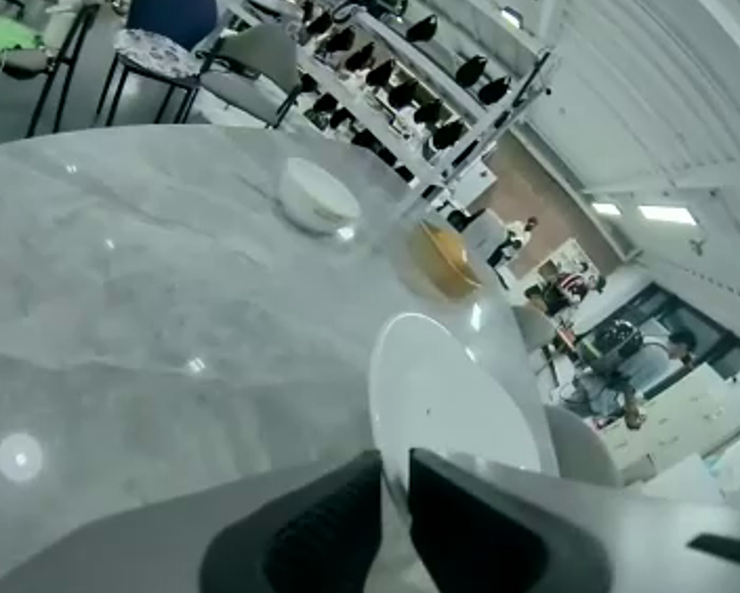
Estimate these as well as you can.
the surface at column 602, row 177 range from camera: 12.5 ft.
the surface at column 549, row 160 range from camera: 13.6 ft.
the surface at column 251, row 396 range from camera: 0.6 ft.
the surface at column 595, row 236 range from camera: 13.2 ft.
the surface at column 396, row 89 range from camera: 6.3 ft.
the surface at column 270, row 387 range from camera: 0.6 ft.
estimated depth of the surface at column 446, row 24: 5.6 ft.
